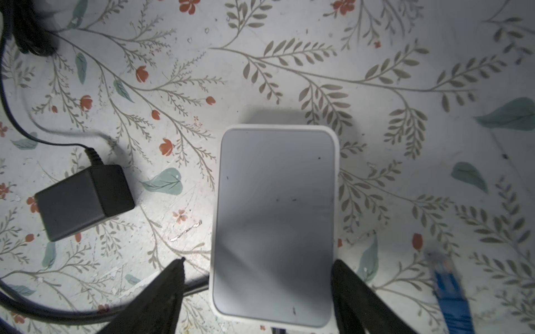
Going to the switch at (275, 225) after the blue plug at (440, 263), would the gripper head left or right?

Left

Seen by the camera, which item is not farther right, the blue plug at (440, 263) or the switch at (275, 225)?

The switch

